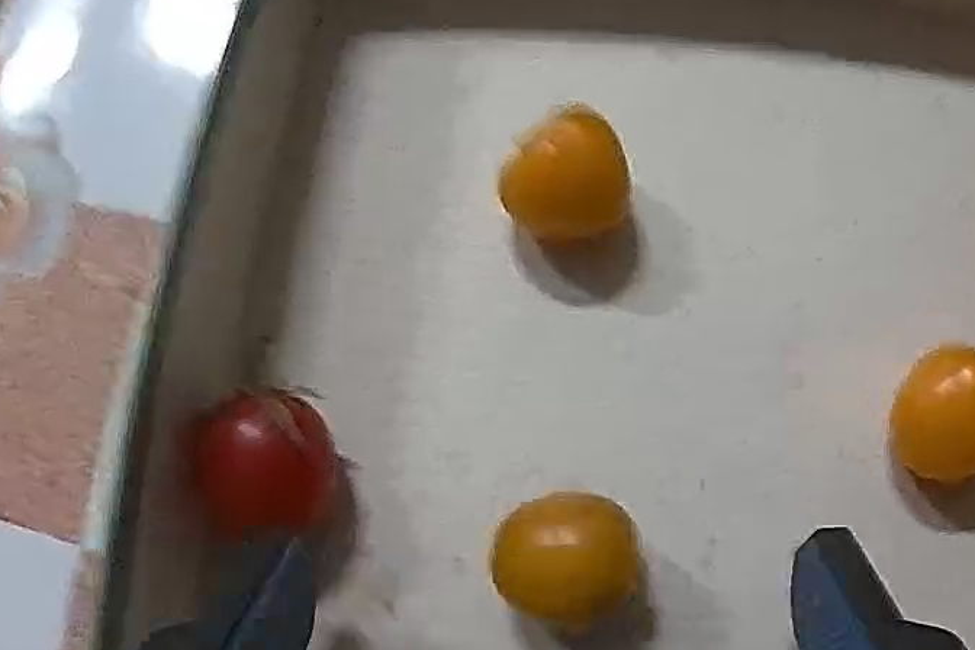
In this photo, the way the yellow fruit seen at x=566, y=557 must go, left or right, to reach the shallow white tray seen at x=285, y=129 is left.
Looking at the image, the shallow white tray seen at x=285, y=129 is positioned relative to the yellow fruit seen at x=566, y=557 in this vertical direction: up.
